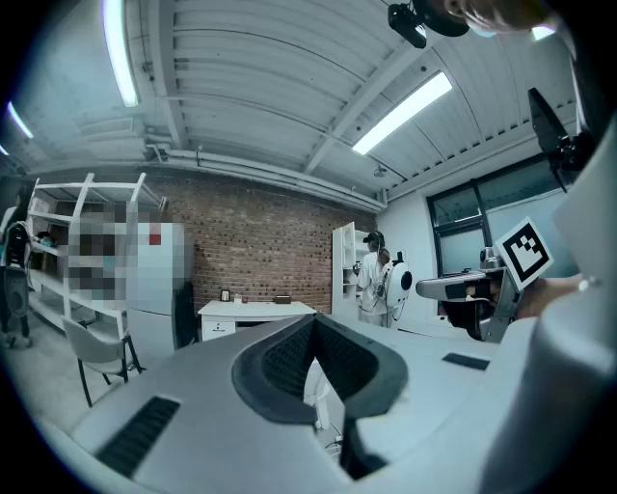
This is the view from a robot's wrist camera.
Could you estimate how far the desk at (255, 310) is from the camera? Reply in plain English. 1.42 metres or so.
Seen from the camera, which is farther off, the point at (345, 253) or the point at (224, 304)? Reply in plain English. The point at (345, 253) is further away.
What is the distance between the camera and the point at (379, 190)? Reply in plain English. Close to 2.76 metres.
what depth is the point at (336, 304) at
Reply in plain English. Estimated at 2.08 metres.
